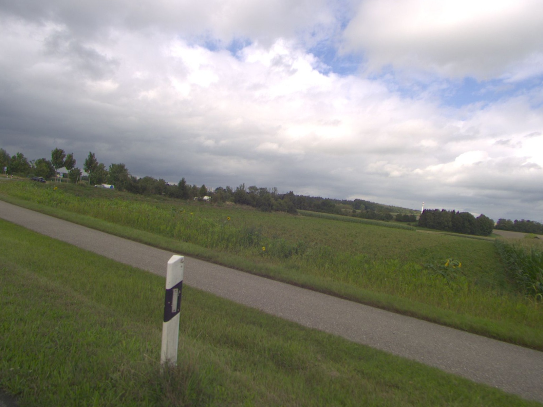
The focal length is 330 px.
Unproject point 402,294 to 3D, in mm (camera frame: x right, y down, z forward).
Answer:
(3134, 2103, 7979)

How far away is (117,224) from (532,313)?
14.0 m

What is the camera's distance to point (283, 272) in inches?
340

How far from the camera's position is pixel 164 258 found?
8894 mm

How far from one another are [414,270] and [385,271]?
0.92 metres

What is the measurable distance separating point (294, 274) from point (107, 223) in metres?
9.25

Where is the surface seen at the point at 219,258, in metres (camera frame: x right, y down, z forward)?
(-1.48, 1.54, 9.56)

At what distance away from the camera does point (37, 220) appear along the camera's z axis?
13.4 meters

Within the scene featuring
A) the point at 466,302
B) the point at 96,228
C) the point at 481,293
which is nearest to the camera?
the point at 466,302

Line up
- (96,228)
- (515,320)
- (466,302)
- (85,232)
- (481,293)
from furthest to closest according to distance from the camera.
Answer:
1. (96,228)
2. (85,232)
3. (481,293)
4. (466,302)
5. (515,320)

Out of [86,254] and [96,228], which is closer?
[86,254]

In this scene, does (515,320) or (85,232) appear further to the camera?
(85,232)

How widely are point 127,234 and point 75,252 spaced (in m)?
4.40

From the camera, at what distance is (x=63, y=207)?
18156 mm

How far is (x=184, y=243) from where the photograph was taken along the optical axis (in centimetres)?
1137

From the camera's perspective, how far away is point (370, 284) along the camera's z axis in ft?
28.3

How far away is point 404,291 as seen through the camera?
8232mm

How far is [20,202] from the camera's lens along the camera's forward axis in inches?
782

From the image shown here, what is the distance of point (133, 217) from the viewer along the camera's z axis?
14457 millimetres

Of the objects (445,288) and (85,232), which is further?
(85,232)

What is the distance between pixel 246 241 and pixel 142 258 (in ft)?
14.8

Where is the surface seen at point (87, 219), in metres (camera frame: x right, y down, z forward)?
(-8.09, 0.69, 14.68)

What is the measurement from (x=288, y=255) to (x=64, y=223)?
923 cm
